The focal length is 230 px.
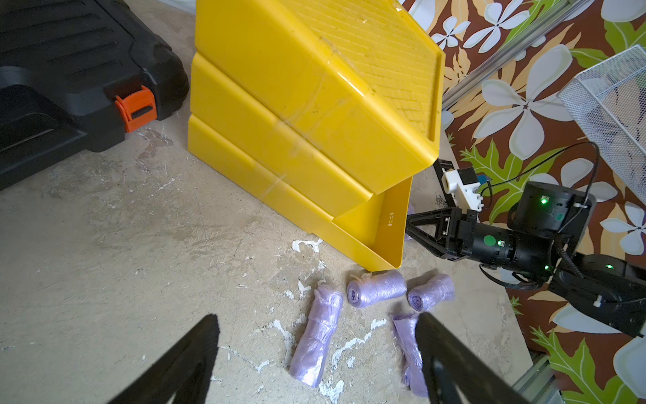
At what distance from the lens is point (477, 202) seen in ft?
1.24

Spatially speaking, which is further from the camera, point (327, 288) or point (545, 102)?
point (545, 102)

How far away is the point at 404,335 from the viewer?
352mm

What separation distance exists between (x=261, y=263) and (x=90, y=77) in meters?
0.25

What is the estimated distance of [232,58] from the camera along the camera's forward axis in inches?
6.86

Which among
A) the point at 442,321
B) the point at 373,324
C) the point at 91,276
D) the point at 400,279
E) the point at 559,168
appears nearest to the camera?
the point at 91,276

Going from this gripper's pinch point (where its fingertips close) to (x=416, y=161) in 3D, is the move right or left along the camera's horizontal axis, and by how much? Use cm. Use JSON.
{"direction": "right", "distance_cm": 7.6}

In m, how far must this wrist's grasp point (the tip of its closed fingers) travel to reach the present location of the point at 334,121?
0.14

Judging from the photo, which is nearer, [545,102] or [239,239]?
[239,239]

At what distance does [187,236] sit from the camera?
0.889 ft

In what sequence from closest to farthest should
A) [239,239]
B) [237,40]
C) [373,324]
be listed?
[237,40] < [239,239] < [373,324]

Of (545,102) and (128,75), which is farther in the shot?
(545,102)

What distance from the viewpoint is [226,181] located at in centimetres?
31.8

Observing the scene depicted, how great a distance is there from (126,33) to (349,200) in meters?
0.29

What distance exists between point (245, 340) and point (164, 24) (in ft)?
1.48

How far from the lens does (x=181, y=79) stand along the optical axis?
273mm

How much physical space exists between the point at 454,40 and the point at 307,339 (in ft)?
2.40

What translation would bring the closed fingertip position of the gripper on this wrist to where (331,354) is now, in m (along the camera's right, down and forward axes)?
(0.015, 0.148, 0.213)

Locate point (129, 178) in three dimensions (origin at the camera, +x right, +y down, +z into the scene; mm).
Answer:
(-222, -22, 263)

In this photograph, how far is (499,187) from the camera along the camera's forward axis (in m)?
0.67

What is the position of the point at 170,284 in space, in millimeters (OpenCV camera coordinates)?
(-164, 89, 248)

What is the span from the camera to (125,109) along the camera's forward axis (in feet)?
0.77

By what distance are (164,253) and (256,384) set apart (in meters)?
0.17

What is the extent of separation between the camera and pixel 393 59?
0.684ft

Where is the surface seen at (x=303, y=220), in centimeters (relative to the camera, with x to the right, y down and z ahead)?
(-2.5, 2.9, 32.2)

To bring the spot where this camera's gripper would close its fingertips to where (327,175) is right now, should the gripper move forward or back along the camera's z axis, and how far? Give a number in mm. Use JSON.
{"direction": "forward", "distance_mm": 136}

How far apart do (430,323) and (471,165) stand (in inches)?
31.77
